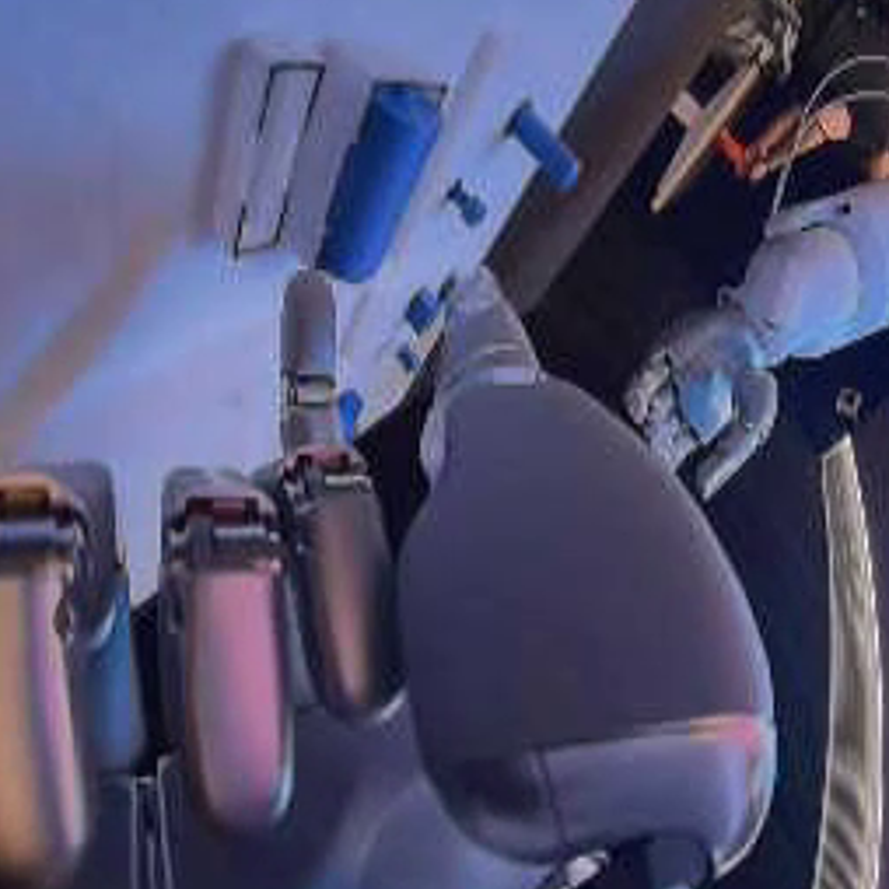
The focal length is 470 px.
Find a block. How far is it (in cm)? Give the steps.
Pixel: (383, 173)
Edge pixels: (344, 167), (410, 192)
Size in the image = √((410 − 344)² + (192 − 167)²) = 71 px
True size ≈ 2.3 cm
Depth = focal length × true size / size in the image = 470 × 2.3 / 71 = 15.2 cm
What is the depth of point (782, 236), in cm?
33.2
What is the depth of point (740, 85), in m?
1.10
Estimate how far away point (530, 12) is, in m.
0.19
